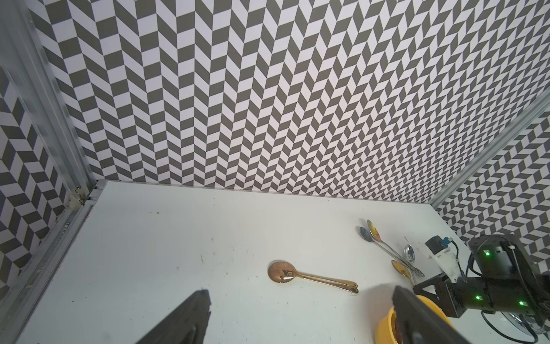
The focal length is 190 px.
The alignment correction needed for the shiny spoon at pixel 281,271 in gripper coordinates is 1.2 centimetres left and 25.4 centimetres down.
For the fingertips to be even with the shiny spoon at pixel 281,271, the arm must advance 21.8 centimetres.
